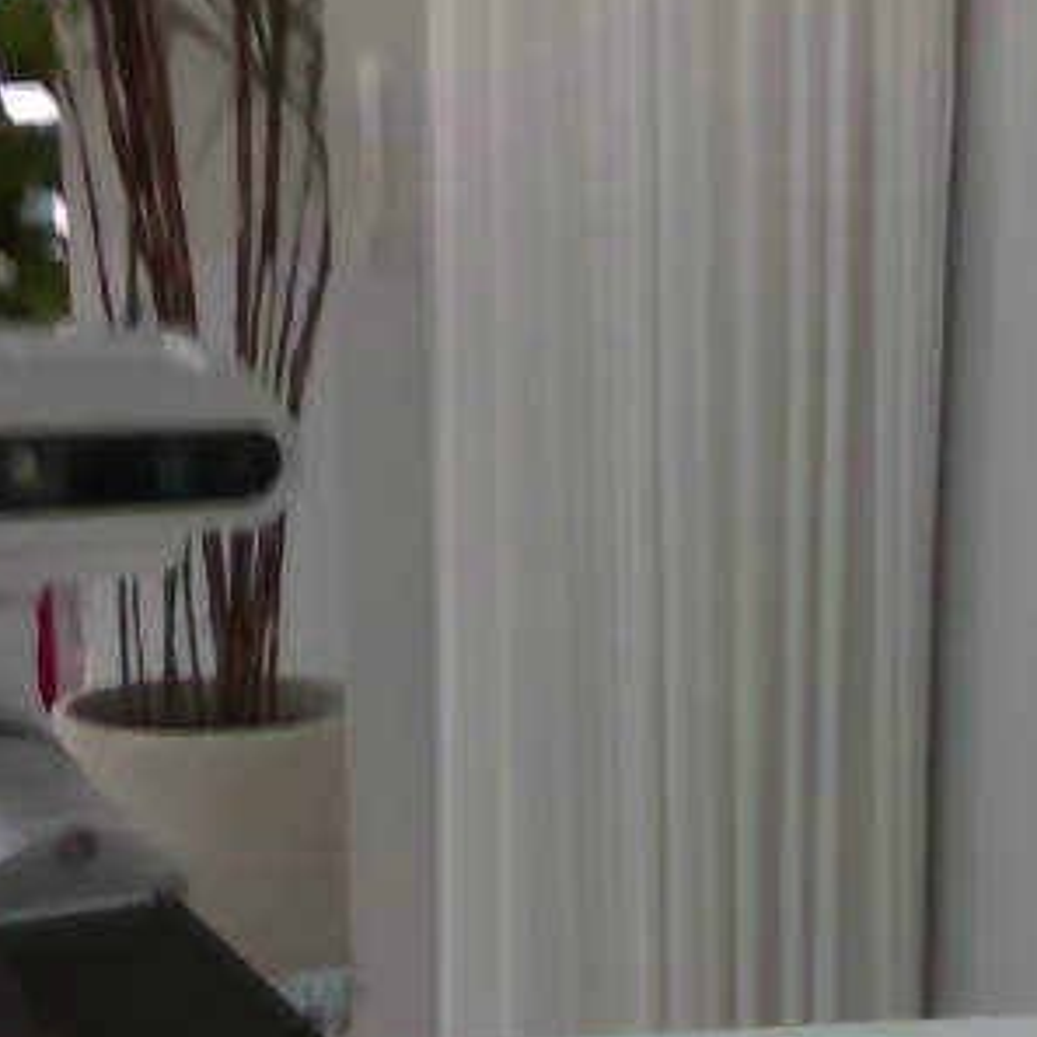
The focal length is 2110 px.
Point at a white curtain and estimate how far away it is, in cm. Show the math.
Pixel: (682, 466)
Opposite edges: (434, 471), (937, 471)
Span in pixels = 937 - 434 = 503 px
Physical span: about 38.3 cm
Depth = focal length * physical span / span in pixels = 2110 * 38.3 / 503 = 160.7 cm
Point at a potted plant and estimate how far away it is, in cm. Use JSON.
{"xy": [239, 804], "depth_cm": 211.3}
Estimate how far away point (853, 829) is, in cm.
170.3
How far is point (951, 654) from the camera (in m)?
1.634
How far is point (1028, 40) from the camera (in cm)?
138.5
